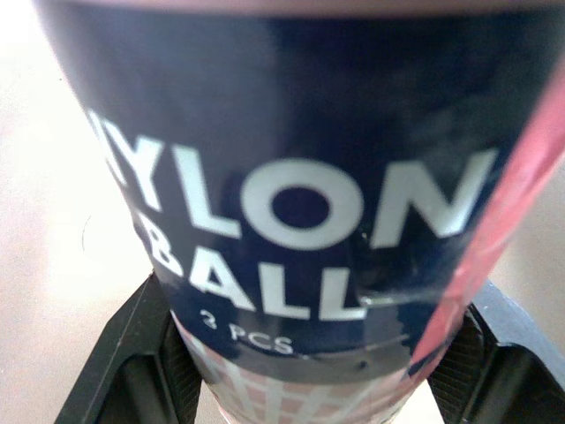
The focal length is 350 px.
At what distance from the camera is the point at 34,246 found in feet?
0.562

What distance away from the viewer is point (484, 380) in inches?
2.42

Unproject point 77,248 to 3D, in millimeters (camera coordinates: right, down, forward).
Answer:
(-102, 19, 170)

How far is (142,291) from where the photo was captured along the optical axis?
0.069 m

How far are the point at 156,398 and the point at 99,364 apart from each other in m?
0.013

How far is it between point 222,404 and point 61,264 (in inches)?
5.24

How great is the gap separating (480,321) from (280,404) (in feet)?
0.128

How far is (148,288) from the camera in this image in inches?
2.76

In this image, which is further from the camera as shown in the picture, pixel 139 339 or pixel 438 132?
pixel 139 339

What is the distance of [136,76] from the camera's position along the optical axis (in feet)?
0.121

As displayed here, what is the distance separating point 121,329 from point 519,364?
70 mm

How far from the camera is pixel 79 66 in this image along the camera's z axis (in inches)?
1.57

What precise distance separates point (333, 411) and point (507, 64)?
0.059 m

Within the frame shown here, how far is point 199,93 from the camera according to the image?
1.40 inches

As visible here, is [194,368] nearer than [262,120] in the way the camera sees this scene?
No

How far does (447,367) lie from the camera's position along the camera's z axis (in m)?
0.069

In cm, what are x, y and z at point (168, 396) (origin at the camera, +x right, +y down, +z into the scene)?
(-2.2, 3.5, 6.5)

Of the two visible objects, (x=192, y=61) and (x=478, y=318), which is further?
(x=478, y=318)

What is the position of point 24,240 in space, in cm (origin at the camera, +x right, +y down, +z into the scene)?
(-13.1, 1.5, 17.3)

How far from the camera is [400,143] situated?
1.43 inches

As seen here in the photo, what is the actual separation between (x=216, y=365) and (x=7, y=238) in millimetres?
171
